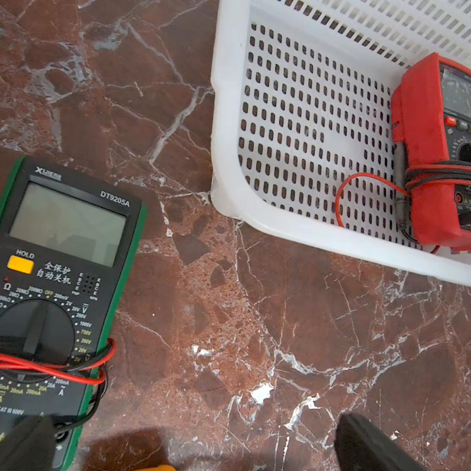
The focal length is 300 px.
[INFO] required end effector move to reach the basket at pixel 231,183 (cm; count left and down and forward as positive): -1.8, -5.6, 8.0
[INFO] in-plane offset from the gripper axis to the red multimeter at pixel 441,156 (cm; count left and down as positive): -22.5, -4.8
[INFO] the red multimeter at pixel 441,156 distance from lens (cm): 26.8
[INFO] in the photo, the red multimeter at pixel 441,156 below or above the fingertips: above
